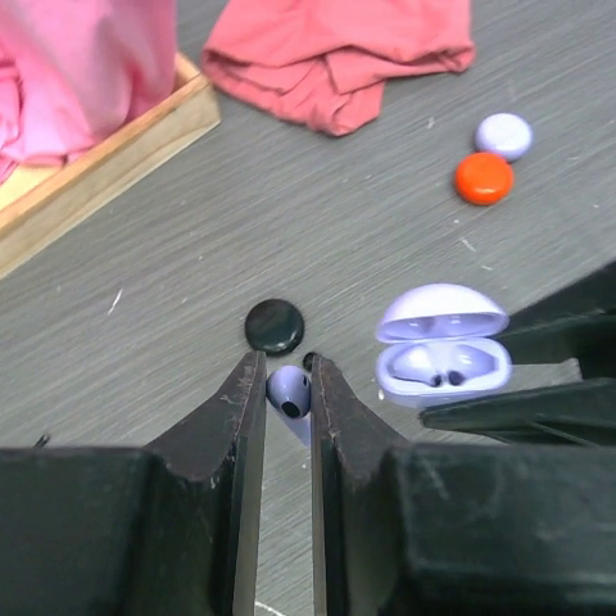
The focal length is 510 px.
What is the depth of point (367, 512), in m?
0.049
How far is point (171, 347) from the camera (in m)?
0.420
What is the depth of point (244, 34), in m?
0.512
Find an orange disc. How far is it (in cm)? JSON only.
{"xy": [484, 179], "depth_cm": 43.7}
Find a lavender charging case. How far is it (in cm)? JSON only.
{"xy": [438, 317], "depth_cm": 18.0}
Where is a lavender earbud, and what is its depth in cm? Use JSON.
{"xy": [286, 385], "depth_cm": 14.2}
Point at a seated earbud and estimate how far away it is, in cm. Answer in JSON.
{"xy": [415, 365], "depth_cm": 18.4}
